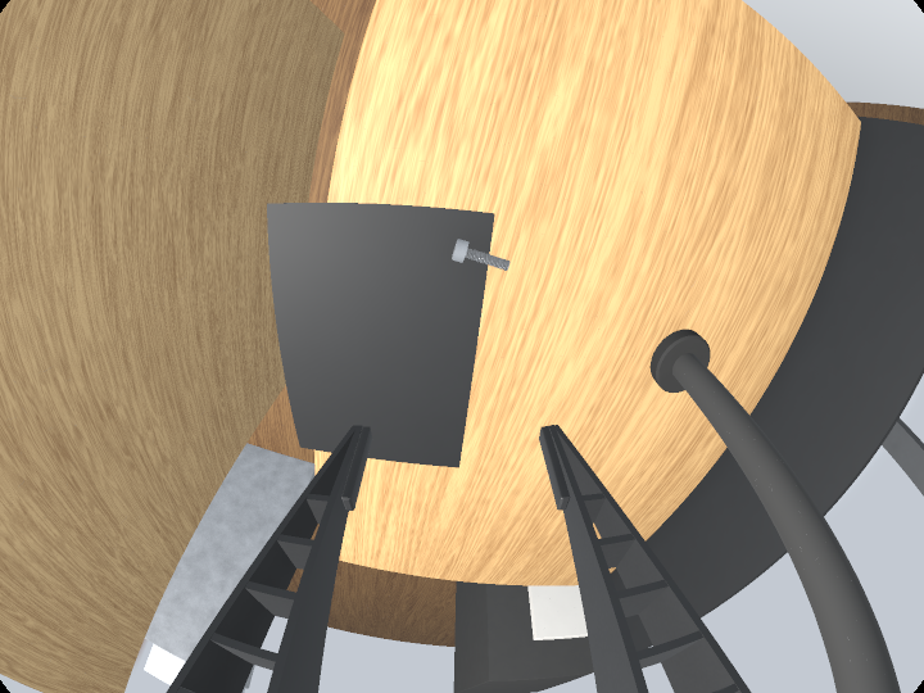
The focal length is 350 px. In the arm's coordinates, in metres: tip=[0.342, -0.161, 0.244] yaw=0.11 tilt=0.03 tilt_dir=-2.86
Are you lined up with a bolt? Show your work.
Bolt: at (478, 256)
Where the gripper would land: (462, 237)
Offset right in the image ≈ 0.016 m
Offset up in the image ≈ -0.016 m
Image right, in the arm's axes = (cos(yaw), sin(yaw)) = (cos(0.11), sin(0.11)) = (0.994, 0.110)
Image up, in the arm's axes = (-sin(yaw), cos(yaw)) = (-0.110, 0.994)
Move = offset right · image right + offset up · image up = 0.016 · (0.994, 0.110) + (-0.016) · (-0.110, 0.994) = (0.018, -0.014) m
Target = tip + move = (0.342, -0.161) + (0.018, -0.014) = (0.360, -0.175) m
Distance to move = √(0.018² + (-0.014)²) = 0.023 m
Lined up (within 0.02 m)? 0.023 ≥ 0.02, so no
